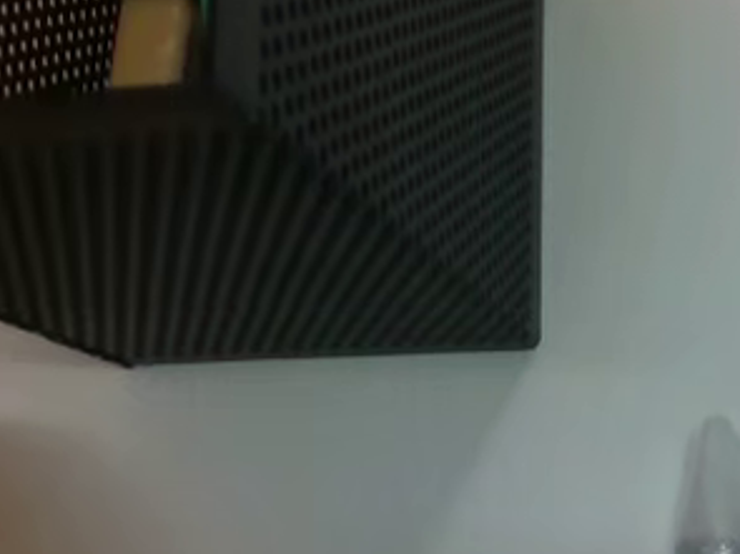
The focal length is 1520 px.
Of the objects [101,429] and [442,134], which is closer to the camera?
[442,134]

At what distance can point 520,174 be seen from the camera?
22.2 centimetres

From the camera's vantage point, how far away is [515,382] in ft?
0.743

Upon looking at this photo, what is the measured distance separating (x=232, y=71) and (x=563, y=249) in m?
0.107

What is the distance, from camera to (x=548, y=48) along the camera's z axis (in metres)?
0.239

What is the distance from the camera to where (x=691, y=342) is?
0.219m

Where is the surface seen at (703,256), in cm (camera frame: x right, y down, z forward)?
(4.9, -0.3, 22.1)

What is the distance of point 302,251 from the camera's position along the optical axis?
17.7 cm

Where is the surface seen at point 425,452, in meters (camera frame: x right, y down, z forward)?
(0.008, 0.026, 0.229)

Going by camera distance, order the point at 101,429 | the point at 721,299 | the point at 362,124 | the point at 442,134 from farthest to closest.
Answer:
the point at 101,429
the point at 721,299
the point at 442,134
the point at 362,124

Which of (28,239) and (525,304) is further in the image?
(525,304)

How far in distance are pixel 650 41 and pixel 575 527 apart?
0.075 meters

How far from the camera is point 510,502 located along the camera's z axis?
22.2 centimetres

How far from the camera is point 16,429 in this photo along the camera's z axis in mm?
255

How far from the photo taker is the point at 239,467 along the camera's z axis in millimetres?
239

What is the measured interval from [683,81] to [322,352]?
0.069 m

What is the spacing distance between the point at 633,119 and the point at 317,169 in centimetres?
9.4

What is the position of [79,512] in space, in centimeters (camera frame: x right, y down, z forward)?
(-4.6, 3.8, 24.7)

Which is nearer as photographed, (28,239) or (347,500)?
(28,239)

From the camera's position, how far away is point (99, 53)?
249 mm

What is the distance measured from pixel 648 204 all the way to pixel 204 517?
8.4cm

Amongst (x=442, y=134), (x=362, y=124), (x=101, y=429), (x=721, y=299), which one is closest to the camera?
(x=362, y=124)

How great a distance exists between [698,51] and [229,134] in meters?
0.114
